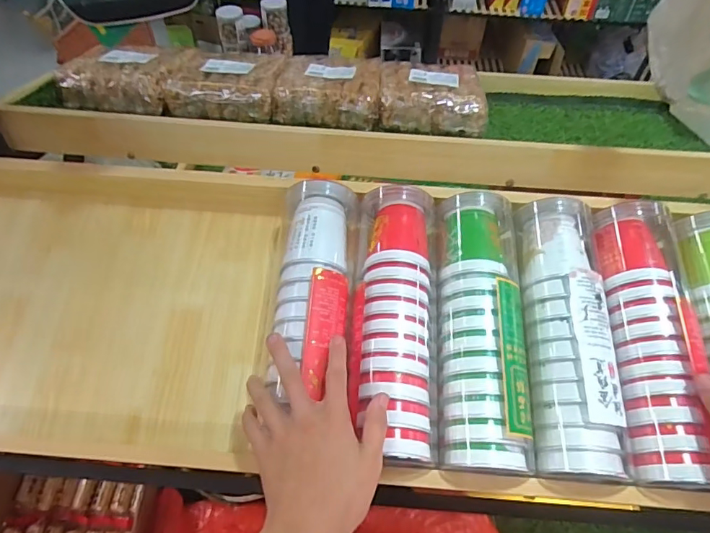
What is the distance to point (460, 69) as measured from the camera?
2.754 ft

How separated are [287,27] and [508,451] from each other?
6.004 feet

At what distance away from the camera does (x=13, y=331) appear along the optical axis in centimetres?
54.2

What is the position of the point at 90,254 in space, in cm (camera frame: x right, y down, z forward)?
(-32.0, -1.4, 58.7)

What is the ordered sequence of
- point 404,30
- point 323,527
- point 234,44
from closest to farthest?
point 323,527
point 234,44
point 404,30

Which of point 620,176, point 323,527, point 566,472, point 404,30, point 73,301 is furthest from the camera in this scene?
point 404,30

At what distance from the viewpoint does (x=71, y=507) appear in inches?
29.39

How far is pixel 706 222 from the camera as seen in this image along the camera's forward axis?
0.535m

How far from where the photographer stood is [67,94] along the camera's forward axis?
0.753 metres

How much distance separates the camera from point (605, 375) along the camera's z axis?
439 mm

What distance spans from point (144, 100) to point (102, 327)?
378mm

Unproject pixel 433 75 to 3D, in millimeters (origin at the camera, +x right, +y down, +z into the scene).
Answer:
(128, -312, 791)

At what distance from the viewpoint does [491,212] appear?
0.545m

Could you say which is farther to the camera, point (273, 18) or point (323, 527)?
point (273, 18)

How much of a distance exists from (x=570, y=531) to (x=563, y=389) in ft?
1.548

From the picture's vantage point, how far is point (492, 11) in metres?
2.472

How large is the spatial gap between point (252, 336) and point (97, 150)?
385 millimetres

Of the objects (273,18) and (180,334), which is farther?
(273,18)

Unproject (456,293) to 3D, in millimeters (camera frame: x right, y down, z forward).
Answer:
(104, 28, 496)

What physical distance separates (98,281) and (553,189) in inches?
23.51

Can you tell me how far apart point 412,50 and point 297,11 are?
754 mm

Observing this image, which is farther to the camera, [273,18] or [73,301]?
[273,18]

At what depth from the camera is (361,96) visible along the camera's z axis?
0.734m
